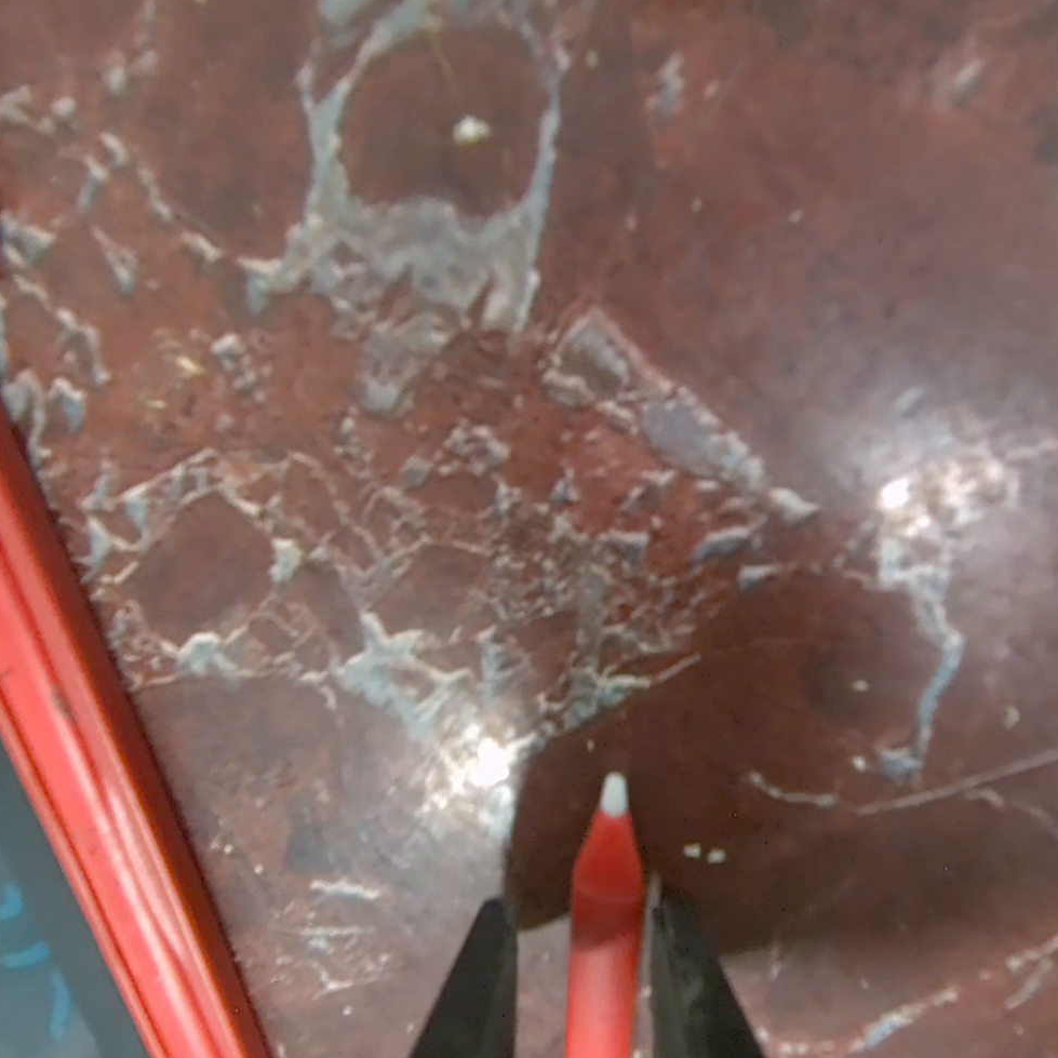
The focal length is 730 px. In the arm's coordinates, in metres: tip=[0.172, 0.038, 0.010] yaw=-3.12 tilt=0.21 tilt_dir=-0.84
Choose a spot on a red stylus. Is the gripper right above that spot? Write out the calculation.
Red stylus: pixel (608, 891)
Going straight down, the gripper lands at: (584, 937)
Offset right in the picture ≈ 0.004 m
Offset up in the picture ≈ 0.012 m
Picture right, in the arm's axes = (cos(yaw), sin(yaw)) = (cos(-3.12), sin(-3.12)) = (-1.000, -0.022)
Picture up, in the arm's axes = (-sin(yaw), cos(yaw)) = (0.022, -1.000)
Move = offset right × picture right + offset up × picture up = 0.004 × (-1.000, -0.022) + 0.012 × (0.022, -1.000) = (-0.004, -0.012) m
New position = tip + move = (0.172, 0.038) + (-0.004, -0.012) = (0.168, 0.026) m
Distance to move = √((-0.004)² + (-0.012)²) = 0.013 m
Lined up (within 0.02 m)? 0.013 < 0.02, so yes
